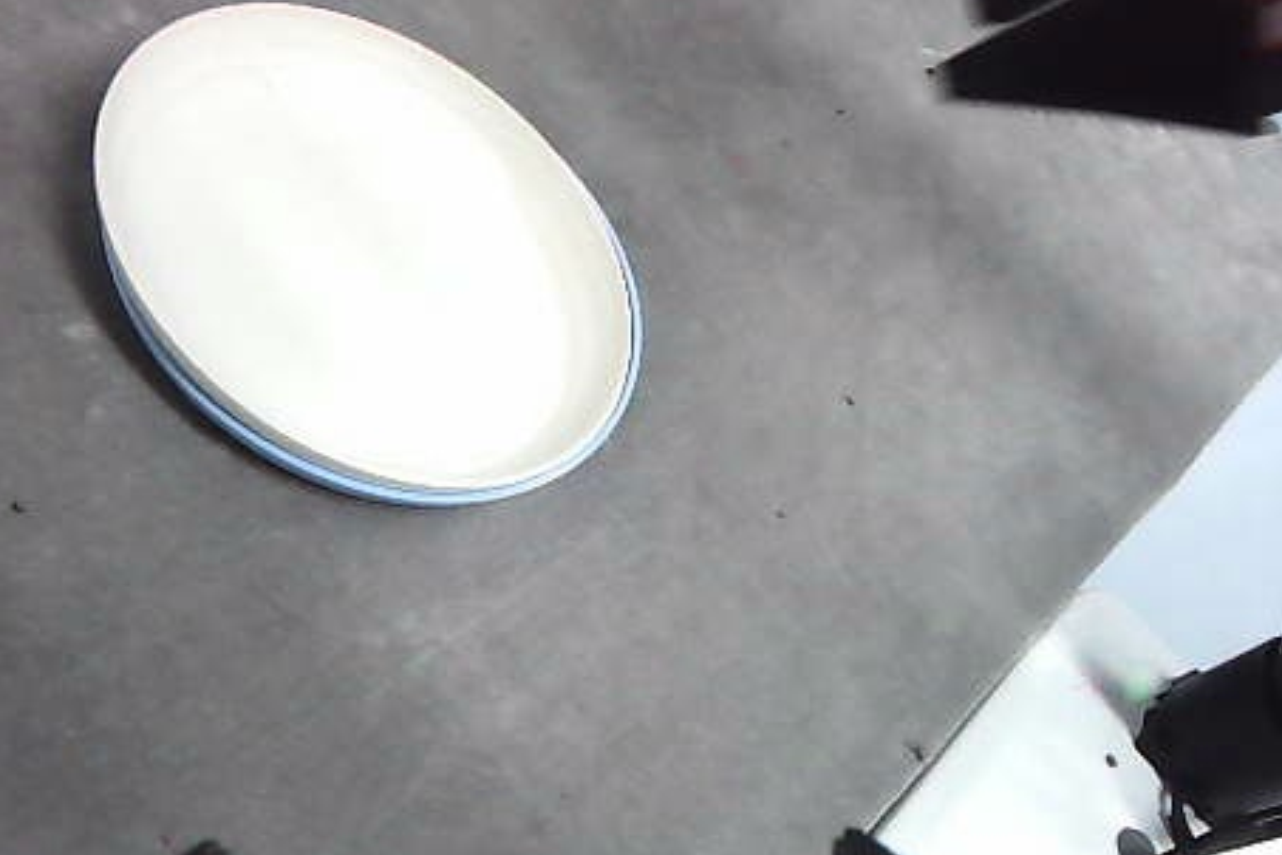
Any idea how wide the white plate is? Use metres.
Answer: 0.213 meters
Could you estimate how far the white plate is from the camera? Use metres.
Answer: 0.482 meters
